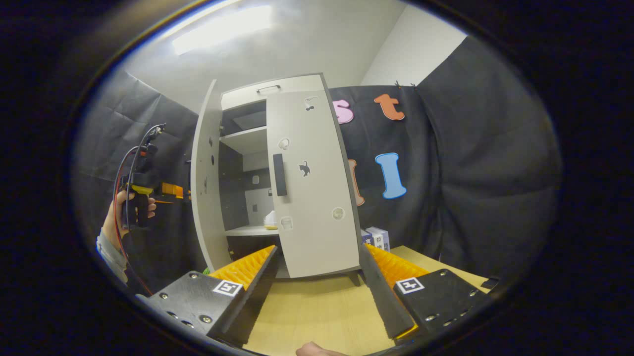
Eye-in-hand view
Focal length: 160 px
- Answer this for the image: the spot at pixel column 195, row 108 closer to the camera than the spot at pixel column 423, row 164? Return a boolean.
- false
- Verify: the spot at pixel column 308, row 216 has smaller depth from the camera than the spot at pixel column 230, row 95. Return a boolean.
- true
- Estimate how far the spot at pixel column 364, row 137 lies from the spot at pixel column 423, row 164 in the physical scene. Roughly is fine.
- ~452 millimeters
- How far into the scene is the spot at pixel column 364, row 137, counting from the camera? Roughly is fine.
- ~950 millimeters
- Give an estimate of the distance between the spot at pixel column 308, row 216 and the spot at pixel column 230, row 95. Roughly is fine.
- ~753 millimeters
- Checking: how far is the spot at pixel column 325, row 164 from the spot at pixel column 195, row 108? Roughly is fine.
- ~1706 millimeters
